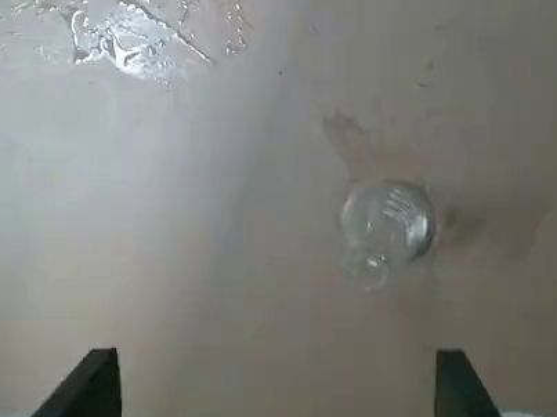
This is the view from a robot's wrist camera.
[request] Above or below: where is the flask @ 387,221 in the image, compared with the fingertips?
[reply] Above
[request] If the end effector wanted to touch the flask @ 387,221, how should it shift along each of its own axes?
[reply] 8.5cm right, 4.6cm down, 39.1cm forward
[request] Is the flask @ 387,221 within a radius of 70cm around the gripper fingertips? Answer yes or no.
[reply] Yes
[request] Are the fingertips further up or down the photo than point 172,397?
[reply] Up
